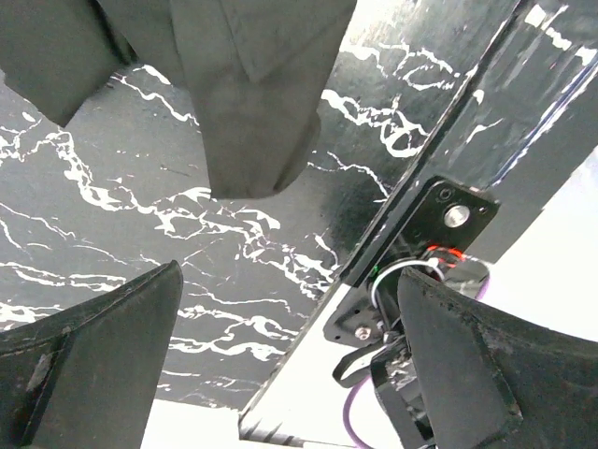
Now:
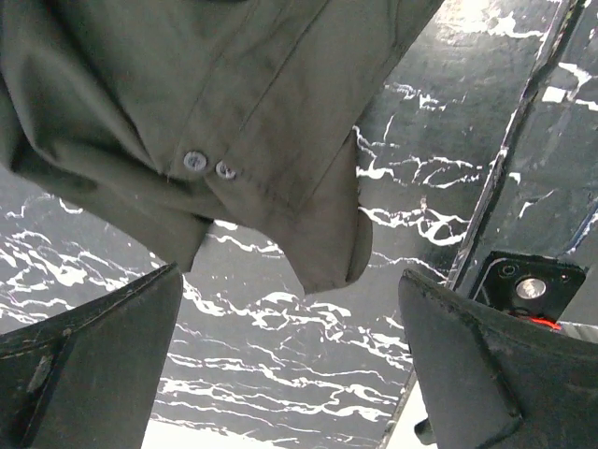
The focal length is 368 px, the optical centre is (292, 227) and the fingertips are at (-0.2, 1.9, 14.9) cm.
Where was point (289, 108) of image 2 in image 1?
out of view
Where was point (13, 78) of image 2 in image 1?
out of view
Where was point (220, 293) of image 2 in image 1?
[122, 177]
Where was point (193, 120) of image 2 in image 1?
out of view
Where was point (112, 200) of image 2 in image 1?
out of view
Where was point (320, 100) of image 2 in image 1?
out of view
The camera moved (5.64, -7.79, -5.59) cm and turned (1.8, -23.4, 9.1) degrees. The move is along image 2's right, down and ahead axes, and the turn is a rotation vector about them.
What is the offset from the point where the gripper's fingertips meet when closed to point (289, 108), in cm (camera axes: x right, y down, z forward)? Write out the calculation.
Match in image 1: out of view, so can't triangulate
Estimated depth ≈ 20.3 cm
Right of the camera = (x - centre x) · depth / focal length = (289 - 292) · 20.3 / 368 = -0.2 cm
Down from the camera = (y - centre y) · depth / focal length = (108 - 227) · 20.3 / 368 = -6.6 cm
Offset = (right, down, depth) - fingertips = (-0.2, -6.6, 20.3) - (-0.2, 1.9, 14.9) = (0.0, -8.5, 5.4) cm
Is that point where the fingertips would close? no
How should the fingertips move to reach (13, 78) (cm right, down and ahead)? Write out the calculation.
Match in image 1: out of view, so can't triangulate
Estimated depth ≈ 16.7 cm
Right of the camera ≈ -12.8 cm
Down from the camera ≈ -6.9 cm
Offset = (right, down, depth) - fingertips = (-12.8, -6.9, 16.7) - (-0.2, 1.9, 14.9) = (-12.6, -8.8, 1.8) cm
Is that point where the fingertips would close? no
